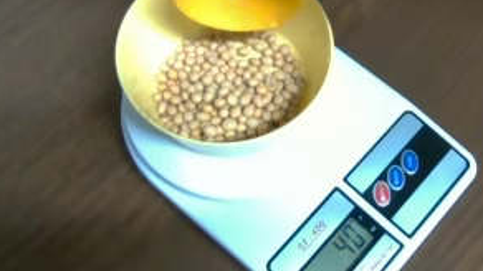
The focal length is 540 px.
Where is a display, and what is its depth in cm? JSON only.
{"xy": [336, 258], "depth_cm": 32.3}
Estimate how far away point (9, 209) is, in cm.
34.9
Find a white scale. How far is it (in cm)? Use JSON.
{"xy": [321, 209], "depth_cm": 32.9}
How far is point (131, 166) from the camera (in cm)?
36.0
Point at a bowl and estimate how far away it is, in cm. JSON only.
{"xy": [156, 27], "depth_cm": 31.8}
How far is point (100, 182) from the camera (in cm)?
35.6
